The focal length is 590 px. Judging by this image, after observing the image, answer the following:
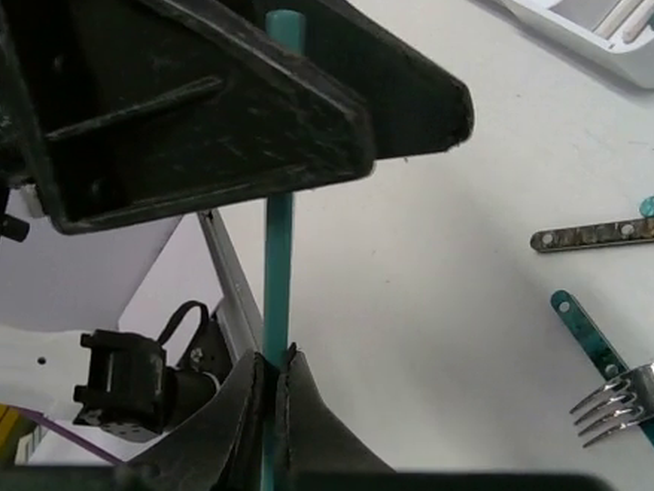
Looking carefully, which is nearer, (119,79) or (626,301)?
(119,79)

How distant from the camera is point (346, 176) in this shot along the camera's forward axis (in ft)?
0.37

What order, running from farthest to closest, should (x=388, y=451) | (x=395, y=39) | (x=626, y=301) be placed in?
(x=388, y=451)
(x=626, y=301)
(x=395, y=39)

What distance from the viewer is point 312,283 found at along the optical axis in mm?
533

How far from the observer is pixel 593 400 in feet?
1.02

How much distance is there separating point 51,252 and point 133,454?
0.29m

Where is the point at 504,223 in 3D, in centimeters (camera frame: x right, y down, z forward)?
(11.7, -1.4, 39.4)

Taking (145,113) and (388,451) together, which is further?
(388,451)

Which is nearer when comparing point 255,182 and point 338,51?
point 255,182

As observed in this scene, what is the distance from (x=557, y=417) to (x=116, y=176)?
0.28 metres

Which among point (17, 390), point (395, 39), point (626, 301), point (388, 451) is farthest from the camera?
point (17, 390)

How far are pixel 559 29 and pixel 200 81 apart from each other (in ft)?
1.04

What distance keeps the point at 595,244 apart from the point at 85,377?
387 millimetres

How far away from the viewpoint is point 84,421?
0.46 meters

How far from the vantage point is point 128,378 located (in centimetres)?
47.8

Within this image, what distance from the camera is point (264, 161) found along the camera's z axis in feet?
0.40

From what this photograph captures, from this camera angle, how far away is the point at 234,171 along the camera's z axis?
0.13 meters

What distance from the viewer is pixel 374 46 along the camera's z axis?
0.14 metres

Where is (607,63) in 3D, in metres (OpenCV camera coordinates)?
(0.164, -0.107, 0.358)

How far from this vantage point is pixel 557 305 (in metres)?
0.34

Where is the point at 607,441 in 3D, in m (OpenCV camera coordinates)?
(0.145, 0.102, 0.299)

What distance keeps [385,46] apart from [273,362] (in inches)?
3.11

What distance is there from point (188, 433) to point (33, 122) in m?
0.09
